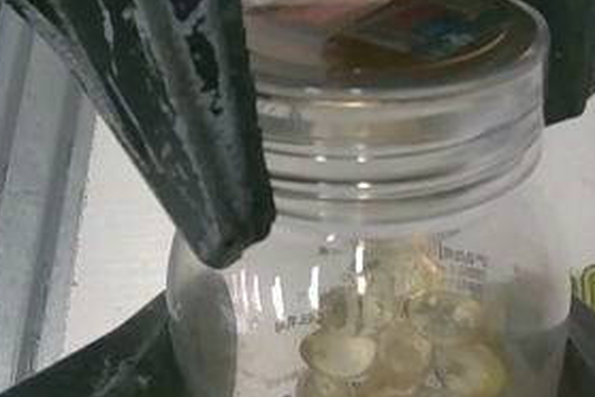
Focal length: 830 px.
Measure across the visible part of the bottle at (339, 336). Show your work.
Physical span ~ 4.8 cm
Opposite edges: (173, 336), (564, 336)
Span in pixels = 564 - 173 = 391 px
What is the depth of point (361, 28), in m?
0.089
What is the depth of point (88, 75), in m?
0.077
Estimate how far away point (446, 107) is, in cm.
8.0
